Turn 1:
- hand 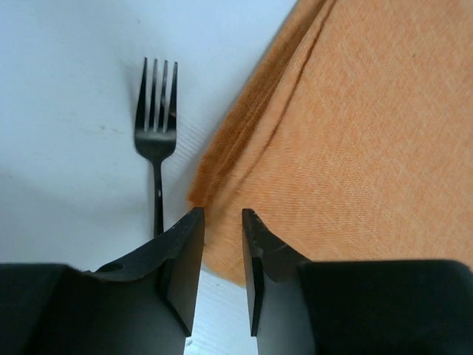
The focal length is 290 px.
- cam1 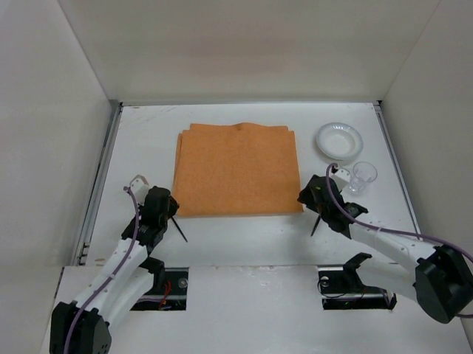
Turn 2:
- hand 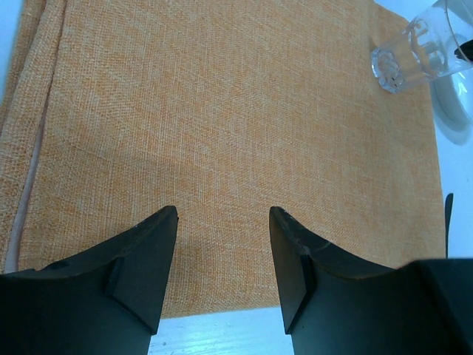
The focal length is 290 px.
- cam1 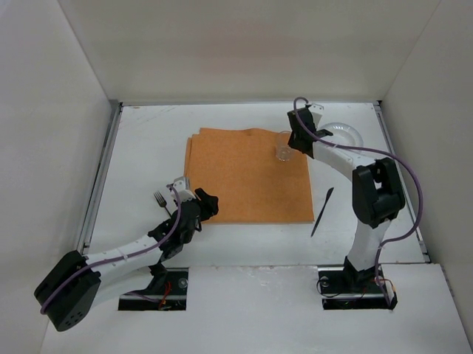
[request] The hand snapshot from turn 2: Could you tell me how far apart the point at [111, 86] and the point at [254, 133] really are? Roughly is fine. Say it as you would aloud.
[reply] Eleven centimetres
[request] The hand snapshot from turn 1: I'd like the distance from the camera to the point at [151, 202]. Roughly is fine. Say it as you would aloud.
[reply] Nineteen centimetres
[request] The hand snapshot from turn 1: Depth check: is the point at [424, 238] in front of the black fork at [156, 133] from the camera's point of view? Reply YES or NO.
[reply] NO
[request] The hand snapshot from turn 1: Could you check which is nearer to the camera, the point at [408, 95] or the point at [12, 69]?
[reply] The point at [12, 69]
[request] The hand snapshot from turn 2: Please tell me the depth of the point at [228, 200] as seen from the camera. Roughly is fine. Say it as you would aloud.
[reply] Twenty-one centimetres
